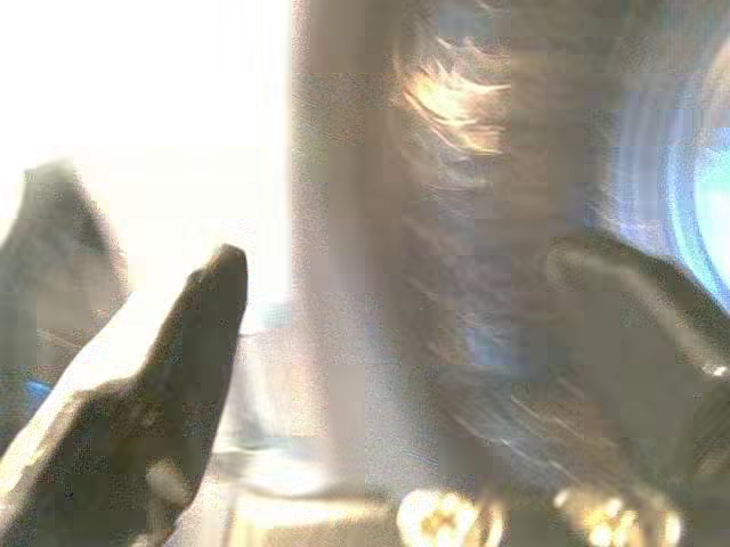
The photo places the spot at 149,506 at a depth of 6.1 centimetres.
The spot at 592,267 and the spot at 96,347 are 8.2 centimetres apart.
The straight-line distance between the spot at 155,303 and the spot at 691,365 is 7.7 centimetres.
